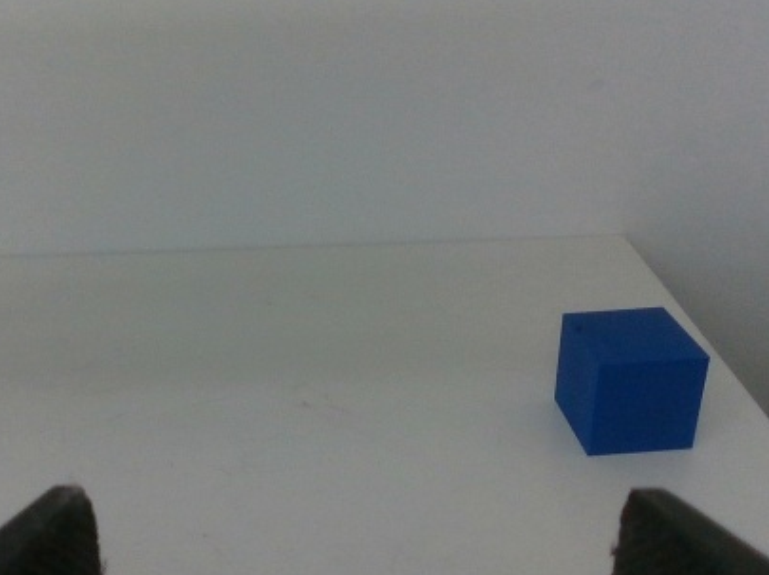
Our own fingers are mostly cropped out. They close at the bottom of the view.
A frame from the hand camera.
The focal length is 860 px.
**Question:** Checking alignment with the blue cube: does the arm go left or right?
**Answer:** right

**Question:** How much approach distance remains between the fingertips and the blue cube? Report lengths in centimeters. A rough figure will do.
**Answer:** 25 cm

